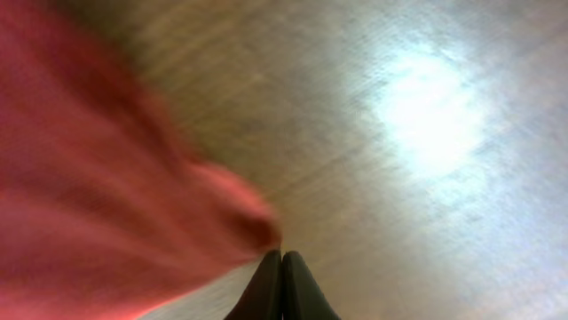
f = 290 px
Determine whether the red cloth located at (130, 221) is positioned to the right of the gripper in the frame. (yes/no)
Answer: no
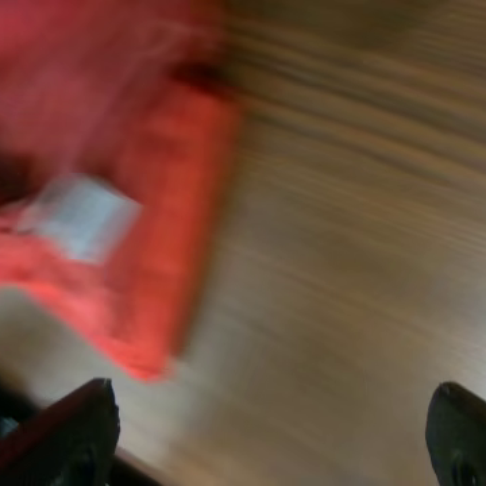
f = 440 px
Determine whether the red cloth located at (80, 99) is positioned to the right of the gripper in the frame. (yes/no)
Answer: no
